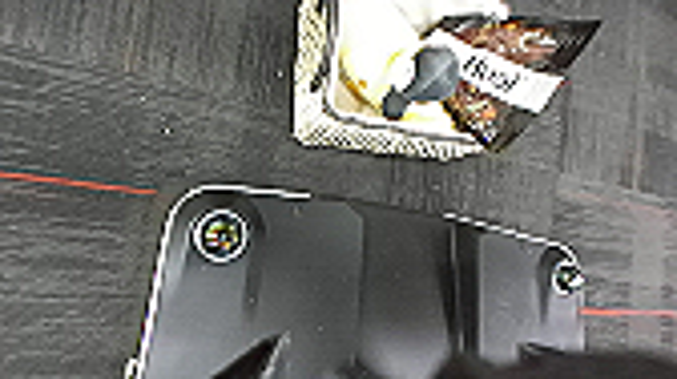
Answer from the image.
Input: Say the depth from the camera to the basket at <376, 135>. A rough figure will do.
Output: 0.64 m.
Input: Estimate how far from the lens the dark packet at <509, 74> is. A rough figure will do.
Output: Roughly 0.63 m from the viewpoint.
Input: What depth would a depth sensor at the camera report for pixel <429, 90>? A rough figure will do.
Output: About 0.56 m from the camera.
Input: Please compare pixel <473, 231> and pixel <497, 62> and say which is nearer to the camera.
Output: Pixel <473, 231>, it seems.
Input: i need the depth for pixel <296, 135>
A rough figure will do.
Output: Somewhere near 0.69 m.
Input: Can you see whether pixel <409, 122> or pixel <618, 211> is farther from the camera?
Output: Probably pixel <618, 211>.
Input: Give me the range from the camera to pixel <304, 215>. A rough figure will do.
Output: 0.43 m from the camera.
